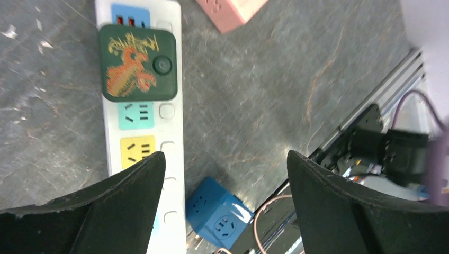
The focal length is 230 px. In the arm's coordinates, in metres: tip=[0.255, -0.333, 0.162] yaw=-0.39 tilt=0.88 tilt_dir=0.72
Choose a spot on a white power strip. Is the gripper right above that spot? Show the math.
White power strip: at (159, 134)
Going straight down, the gripper lands at: (175, 133)
Offset right in the picture ≈ -0.017 m
Offset up in the picture ≈ -0.001 m
Picture right, in the arm's axes = (cos(yaw), sin(yaw)) = (cos(-0.39), sin(-0.39)) = (0.925, -0.380)
Picture up, in the arm's axes = (-sin(yaw), cos(yaw)) = (0.380, 0.925)
Move = offset right × picture right + offset up × picture up = -0.017 × (0.925, -0.380) + (-0.001) × (0.380, 0.925) = (-0.016, 0.006) m
Goal = tip + move = (0.255, -0.333) + (-0.016, 0.006) = (0.239, -0.327) m
Length of the move = √((-0.016)² + 0.006²) = 0.017 m
Lined up (within 0.02 m)? 0.017 < 0.02, so yes
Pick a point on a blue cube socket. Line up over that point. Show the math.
Blue cube socket: at (218, 217)
Going straight down, the gripper lands at: (175, 133)
Offset right in the picture ≈ 0.040 m
Offset up in the picture ≈ -0.098 m
Picture right, in the arm's axes = (cos(yaw), sin(yaw)) = (cos(-0.39), sin(-0.39)) = (0.925, -0.380)
Picture up, in the arm's axes = (-sin(yaw), cos(yaw)) = (0.380, 0.925)
Move = offset right × picture right + offset up × picture up = 0.040 × (0.925, -0.380) + (-0.098) × (0.380, 0.925) = (0.000, -0.106) m
Goal = tip + move = (0.255, -0.333) + (0.000, -0.106) = (0.255, -0.439) m
Length of the move = √(0.000² + (-0.106)²) = 0.106 m
Already lined up (within 0.02 m)? 0.106 ≥ 0.02, so no
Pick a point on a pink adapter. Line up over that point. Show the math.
Pink adapter: at (230, 13)
Going straight down, the gripper lands at: (175, 133)
Offset right in the picture ≈ 0.058 m
Offset up in the picture ≈ 0.129 m
Picture right, in the arm's axes = (cos(yaw), sin(yaw)) = (cos(-0.39), sin(-0.39)) = (0.925, -0.380)
Picture up, in the arm's axes = (-sin(yaw), cos(yaw)) = (0.380, 0.925)
Move = offset right × picture right + offset up × picture up = 0.058 × (0.925, -0.380) + 0.129 × (0.380, 0.925) = (0.103, 0.097) m
Goal = tip + move = (0.255, -0.333) + (0.103, 0.097) = (0.358, -0.236) m
Length of the move = √(0.103² + 0.097²) = 0.141 m
Already lined up (within 0.02 m)? 0.141 ≥ 0.02, so no
